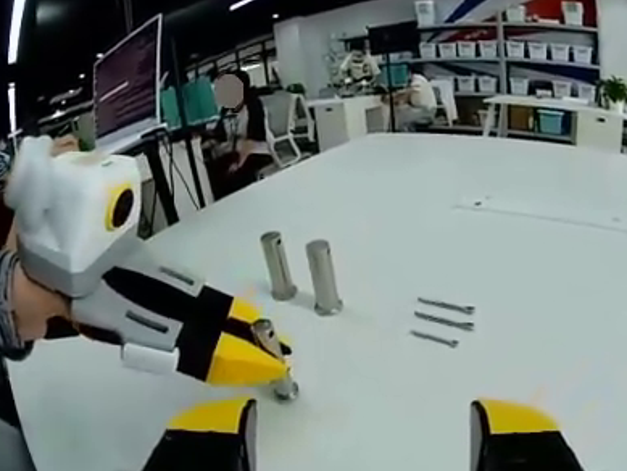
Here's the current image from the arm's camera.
depth reading for the point at x=618, y=278 ... 24.3 cm
depth reading for the point at x=132, y=160 ... 17.2 cm
depth reading for the point at x=471, y=163 ... 66.0 cm
